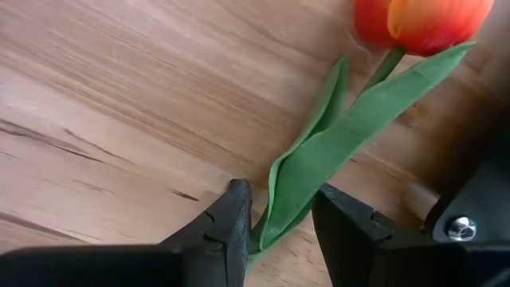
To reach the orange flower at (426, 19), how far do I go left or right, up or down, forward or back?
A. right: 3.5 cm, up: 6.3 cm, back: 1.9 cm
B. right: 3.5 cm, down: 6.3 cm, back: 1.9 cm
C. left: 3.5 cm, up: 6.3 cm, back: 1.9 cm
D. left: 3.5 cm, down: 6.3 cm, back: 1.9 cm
A
